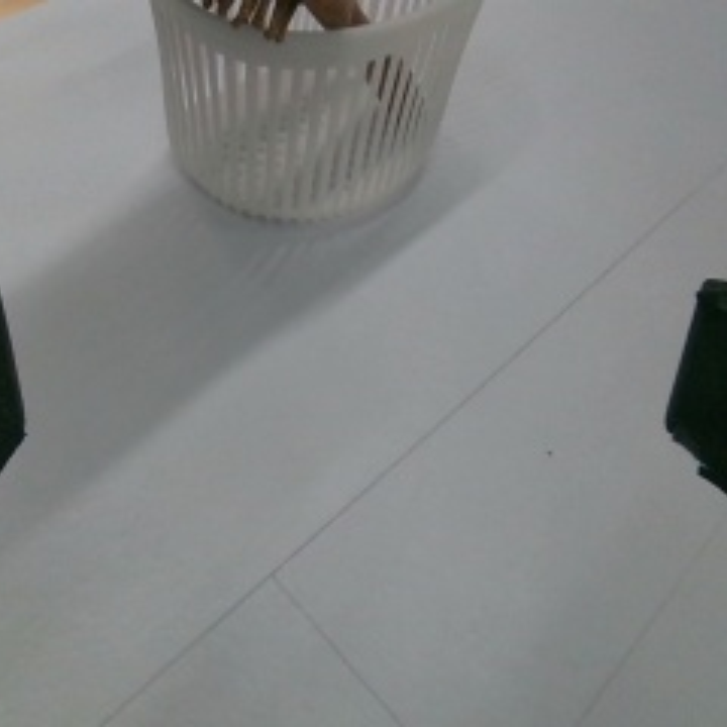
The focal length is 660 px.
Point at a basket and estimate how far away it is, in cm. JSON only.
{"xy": [319, 113], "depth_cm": 22.7}
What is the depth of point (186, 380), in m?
0.239
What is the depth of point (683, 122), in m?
0.351
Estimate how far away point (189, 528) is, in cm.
21.2
